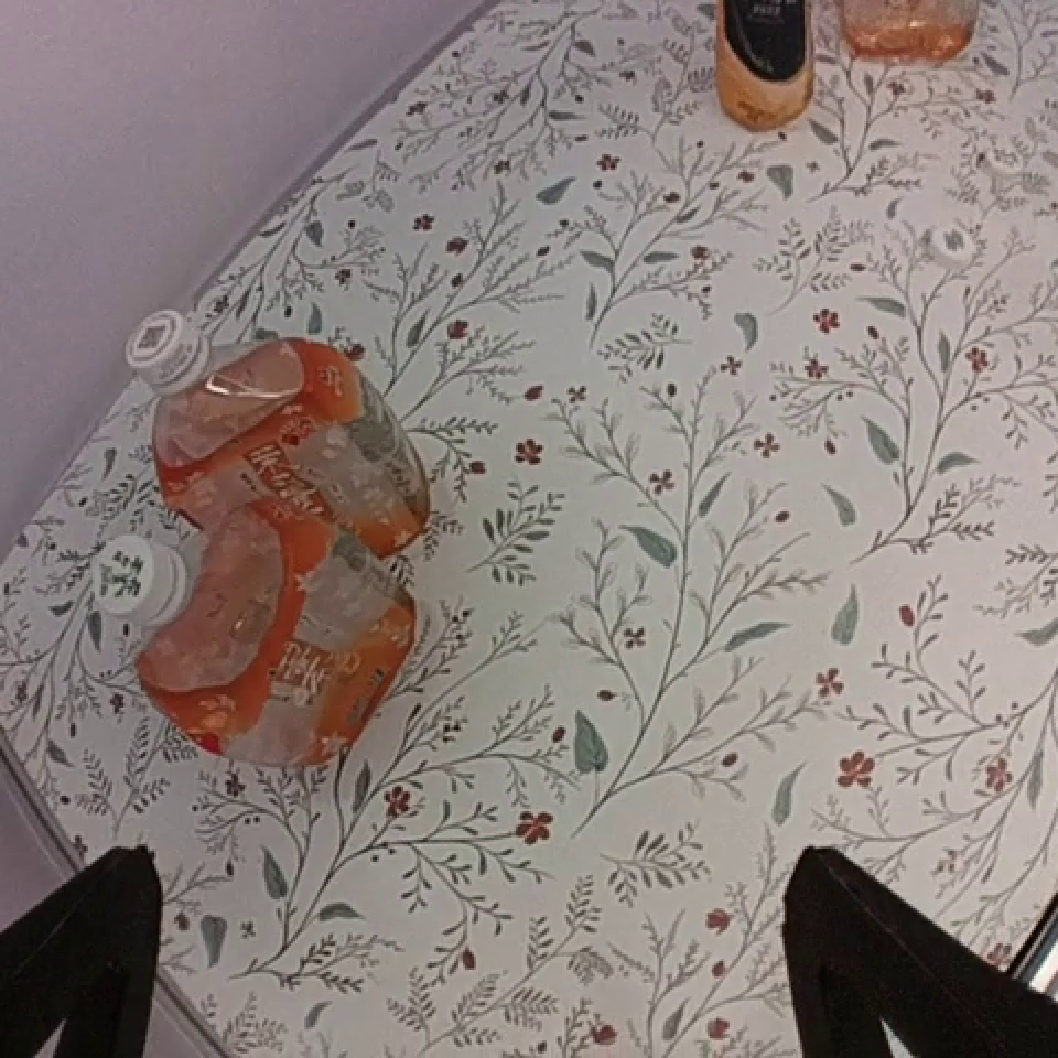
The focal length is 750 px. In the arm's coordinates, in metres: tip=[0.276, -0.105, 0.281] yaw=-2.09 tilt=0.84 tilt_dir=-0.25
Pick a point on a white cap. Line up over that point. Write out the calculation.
White cap: at (139, 574)
Going straight down, the gripper lands at: (639, 814)
Offset right in the picture: about -0.143 m
Offset up in the picture: about 0.083 m
Picture right, in the arm's axes = (cos(yaw), sin(yaw)) = (cos(-2.09), sin(-2.09)) = (-0.496, -0.868)
Picture up, in the arm's axes = (-sin(yaw), cos(yaw)) = (0.868, -0.496)
Move = offset right * picture right + offset up * picture up = -0.143 * (-0.496, -0.868) + 0.083 * (0.868, -0.496) = (0.143, 0.083) m
New position = tip + move = (0.276, -0.105) + (0.143, 0.083) = (0.419, -0.022) m
Distance to move = sqrt(0.143^2 + 0.083^2) = 0.165 m
Lined up before the move (within 0.02 m)? 0.165 >= 0.02, so no
